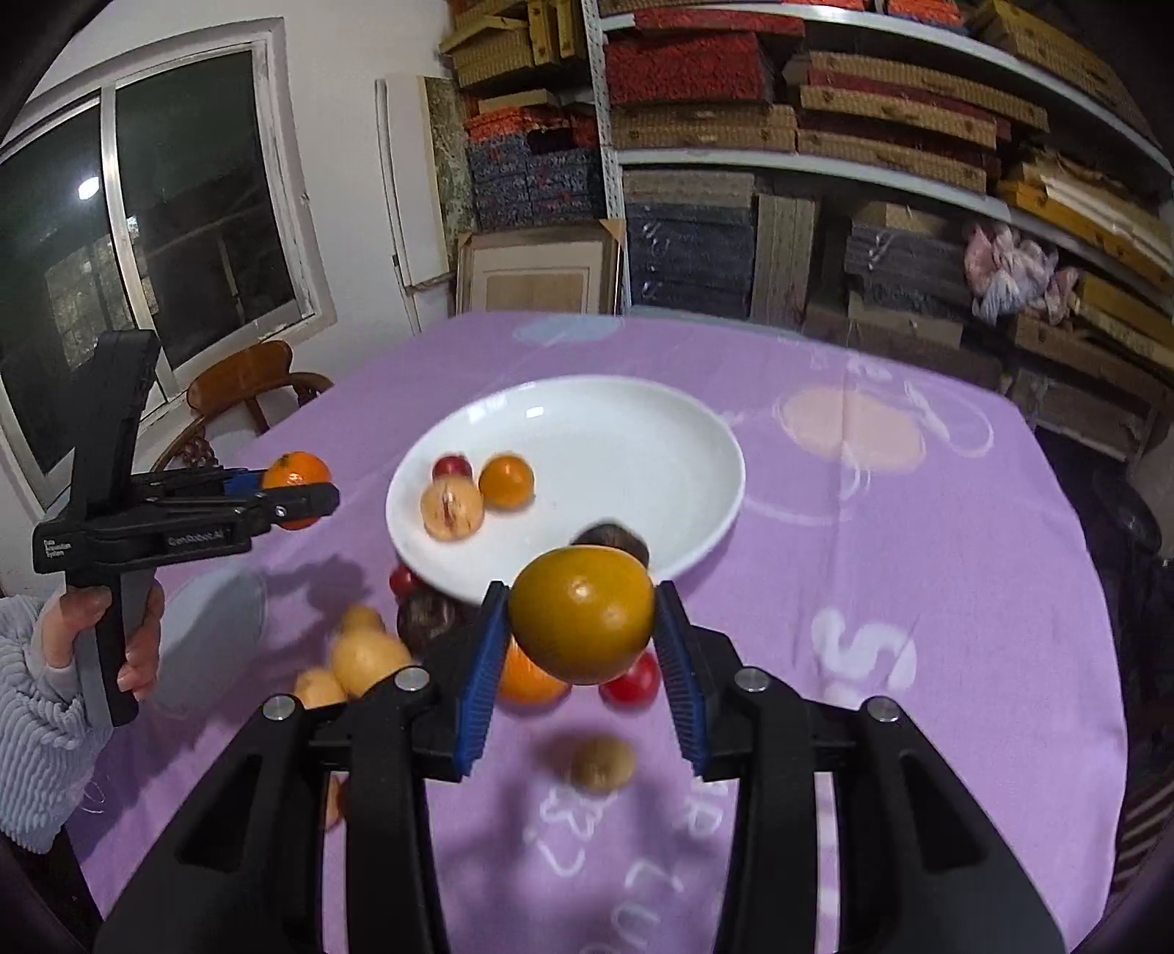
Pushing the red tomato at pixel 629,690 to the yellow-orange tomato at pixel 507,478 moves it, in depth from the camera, farther
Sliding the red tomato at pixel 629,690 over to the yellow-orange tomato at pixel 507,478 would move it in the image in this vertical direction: up.
